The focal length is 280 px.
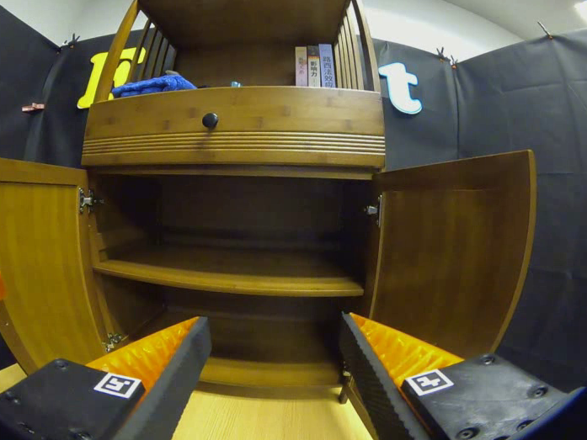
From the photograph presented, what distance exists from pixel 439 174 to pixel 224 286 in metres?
0.385

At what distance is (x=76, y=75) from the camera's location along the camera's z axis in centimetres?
65.6

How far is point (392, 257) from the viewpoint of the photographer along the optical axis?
38.1 cm

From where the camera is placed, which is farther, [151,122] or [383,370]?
[151,122]

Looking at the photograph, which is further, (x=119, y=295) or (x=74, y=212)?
(x=119, y=295)

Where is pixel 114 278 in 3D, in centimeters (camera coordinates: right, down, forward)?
(-39.7, 16.1, 49.8)

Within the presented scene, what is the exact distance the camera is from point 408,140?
1002mm

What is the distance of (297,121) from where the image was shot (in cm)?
40.2

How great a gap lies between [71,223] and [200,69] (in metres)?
0.689

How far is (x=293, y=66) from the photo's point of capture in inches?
29.40

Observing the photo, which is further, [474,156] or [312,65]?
[474,156]

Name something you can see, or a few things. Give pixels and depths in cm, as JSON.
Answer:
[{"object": "inner shelf", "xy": [229, 274], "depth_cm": 51.2}, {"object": "wooden shoe cabinet", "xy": [236, 133], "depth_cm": 39.6}, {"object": "blue cloth", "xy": [152, 85], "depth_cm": 40.5}]

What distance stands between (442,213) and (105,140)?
1.735 feet

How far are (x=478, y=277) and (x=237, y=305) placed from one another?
0.747m

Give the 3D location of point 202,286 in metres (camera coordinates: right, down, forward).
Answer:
(-0.158, 0.136, 0.446)

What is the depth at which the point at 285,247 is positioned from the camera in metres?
0.813

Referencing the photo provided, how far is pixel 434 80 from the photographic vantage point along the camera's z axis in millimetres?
1004

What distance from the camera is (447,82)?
1013 millimetres
